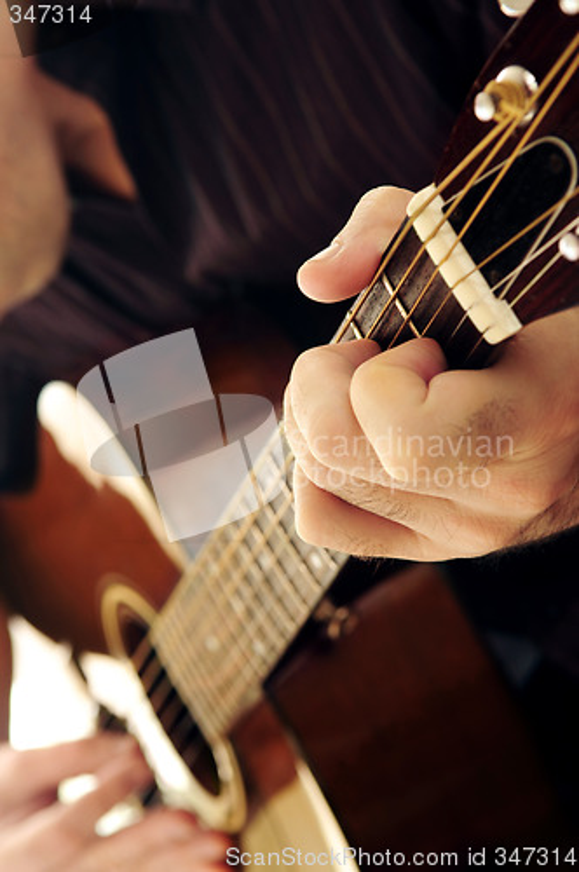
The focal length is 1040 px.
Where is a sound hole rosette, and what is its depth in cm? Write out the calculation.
Pixel: (156, 736)
Edge pixels: (107, 585), (224, 831)
Apparent size = sqrt((224 - 107)^2 + (831 - 585)^2) = 272 px
Real size: about 11.5 cm
Distance = focal length * real size / apparent size = 1040 * 11.5 / 272 = 44.0 cm
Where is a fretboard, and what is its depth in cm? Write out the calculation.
Pixel: (265, 541)
Edge pixels: (189, 705), (429, 262)
Apparent size = sqrt((429 - 189)^2 + (705 - 262)^2) = 504 px
Real size: about 18.0 cm
Distance = focal length * real size / apparent size = 1040 * 18.0 / 504 = 37.1 cm
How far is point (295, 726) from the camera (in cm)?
39.5
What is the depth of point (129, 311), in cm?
46.6
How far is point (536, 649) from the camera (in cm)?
43.0
